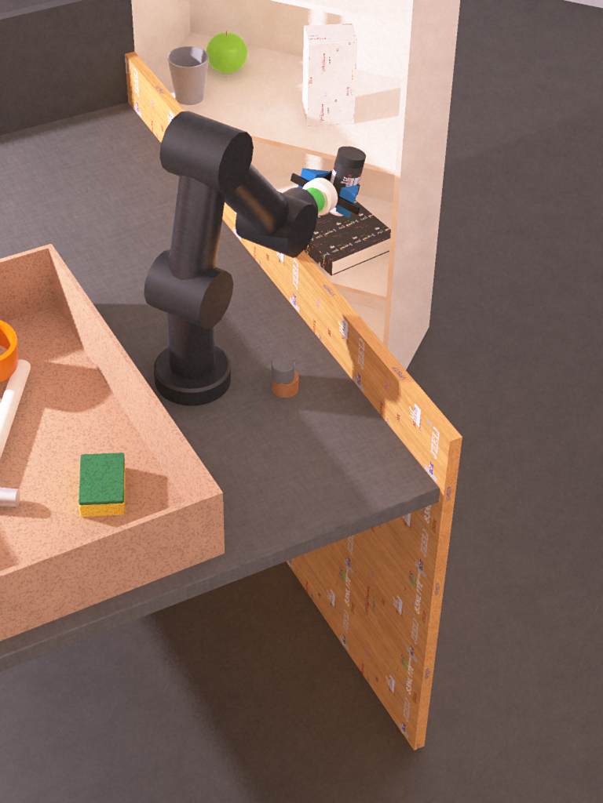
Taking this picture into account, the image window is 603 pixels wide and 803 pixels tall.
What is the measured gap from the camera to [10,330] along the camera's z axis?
2.30m

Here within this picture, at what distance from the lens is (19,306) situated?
7.962 ft

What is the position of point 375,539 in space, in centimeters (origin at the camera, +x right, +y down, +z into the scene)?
(11.9, 22.3, 247.2)

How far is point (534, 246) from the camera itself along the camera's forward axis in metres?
3.65

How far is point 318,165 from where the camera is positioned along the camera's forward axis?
3.25 meters

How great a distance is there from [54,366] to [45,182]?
19.46 inches

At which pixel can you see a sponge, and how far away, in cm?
(102, 485), 213.6 cm

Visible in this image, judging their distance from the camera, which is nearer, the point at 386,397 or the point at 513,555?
the point at 386,397

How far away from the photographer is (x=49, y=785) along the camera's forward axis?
2556 millimetres

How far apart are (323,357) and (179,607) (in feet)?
2.25

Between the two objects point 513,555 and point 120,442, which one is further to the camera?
point 513,555

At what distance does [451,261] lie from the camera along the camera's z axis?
3.60 meters

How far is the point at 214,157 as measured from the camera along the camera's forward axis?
206.0cm

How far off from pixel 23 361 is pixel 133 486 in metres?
0.30

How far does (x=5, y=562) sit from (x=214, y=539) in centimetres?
28.4

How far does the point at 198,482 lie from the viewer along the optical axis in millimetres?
2068

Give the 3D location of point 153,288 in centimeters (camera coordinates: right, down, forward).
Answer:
(-21.1, -16.1, 219.5)

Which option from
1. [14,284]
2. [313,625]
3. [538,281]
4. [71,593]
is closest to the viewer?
[71,593]

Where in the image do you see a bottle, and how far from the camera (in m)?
(347, 169), 2.516 m
